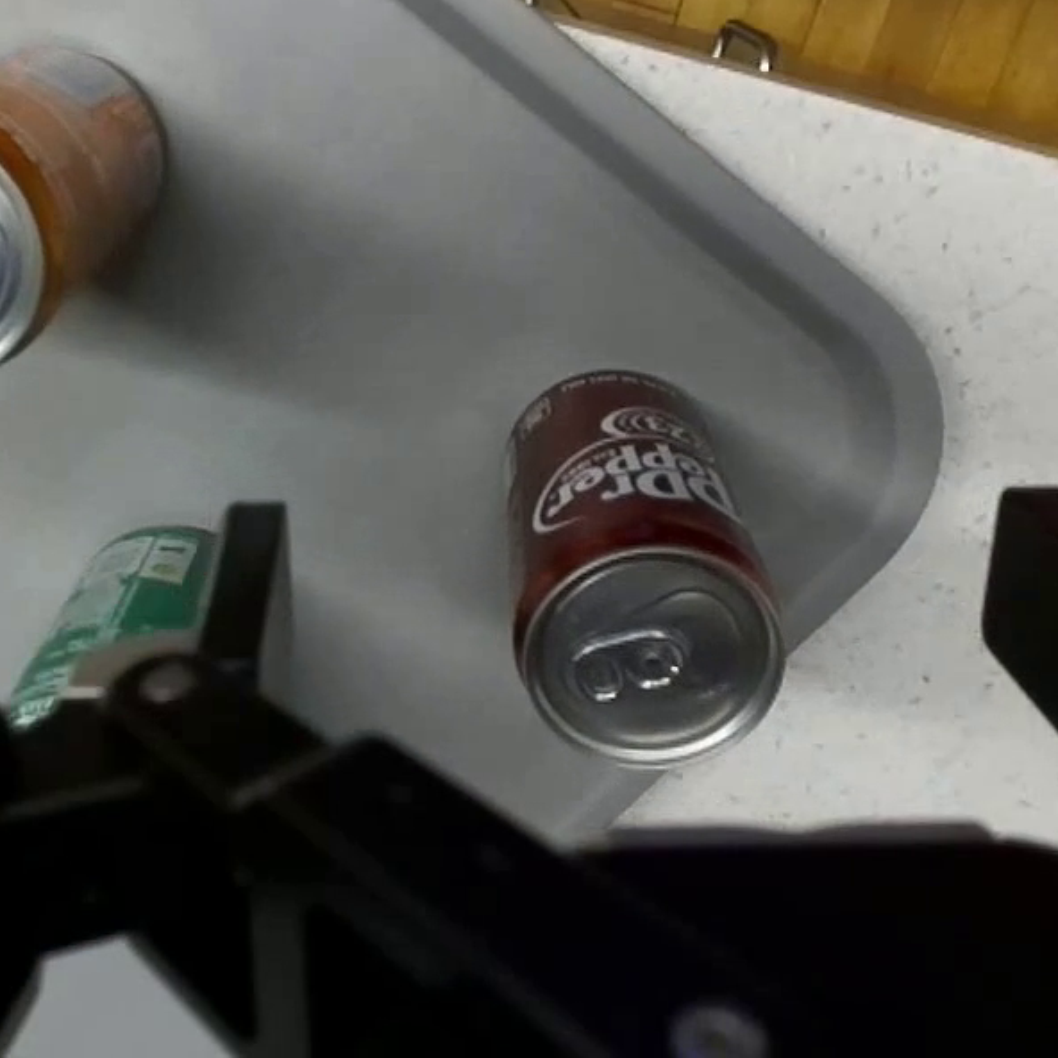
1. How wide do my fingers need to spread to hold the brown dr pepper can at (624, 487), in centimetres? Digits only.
5.2
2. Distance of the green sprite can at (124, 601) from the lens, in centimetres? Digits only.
33.6
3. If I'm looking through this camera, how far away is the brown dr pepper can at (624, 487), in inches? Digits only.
11.2
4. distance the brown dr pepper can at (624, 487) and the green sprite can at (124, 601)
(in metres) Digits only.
0.135
